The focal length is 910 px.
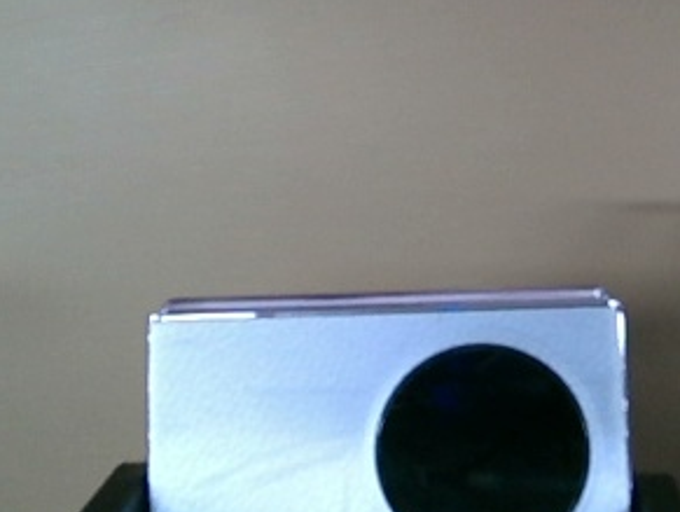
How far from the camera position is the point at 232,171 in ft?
1.192

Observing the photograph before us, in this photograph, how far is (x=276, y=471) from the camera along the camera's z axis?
0.145 meters

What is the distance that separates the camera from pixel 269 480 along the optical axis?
0.475ft

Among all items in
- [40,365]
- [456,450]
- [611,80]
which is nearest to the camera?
[456,450]

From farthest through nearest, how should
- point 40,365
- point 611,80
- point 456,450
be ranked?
point 40,365 > point 611,80 > point 456,450

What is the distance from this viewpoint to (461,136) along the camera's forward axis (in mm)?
356

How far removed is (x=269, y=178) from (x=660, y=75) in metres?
0.162

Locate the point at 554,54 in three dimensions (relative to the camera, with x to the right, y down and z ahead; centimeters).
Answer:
(8.6, -8.1, 35.1)

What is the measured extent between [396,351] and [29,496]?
279mm

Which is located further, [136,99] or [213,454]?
[136,99]

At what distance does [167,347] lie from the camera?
15.0 cm

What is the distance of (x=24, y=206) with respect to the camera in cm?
37.0

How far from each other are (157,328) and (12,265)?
0.791 ft

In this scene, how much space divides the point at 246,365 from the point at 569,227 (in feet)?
0.773

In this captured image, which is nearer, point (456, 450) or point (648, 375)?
point (456, 450)

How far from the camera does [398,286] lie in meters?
0.362

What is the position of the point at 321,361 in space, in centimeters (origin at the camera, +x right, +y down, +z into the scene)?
(-0.2, 1.6, 14.4)

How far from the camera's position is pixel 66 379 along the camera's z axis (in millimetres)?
373

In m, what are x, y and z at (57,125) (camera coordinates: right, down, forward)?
(-0.109, -0.052, 0.367)

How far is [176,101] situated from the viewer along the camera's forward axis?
36.3cm

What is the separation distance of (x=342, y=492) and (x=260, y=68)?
246 millimetres

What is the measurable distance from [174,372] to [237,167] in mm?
220

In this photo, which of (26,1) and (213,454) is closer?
(213,454)
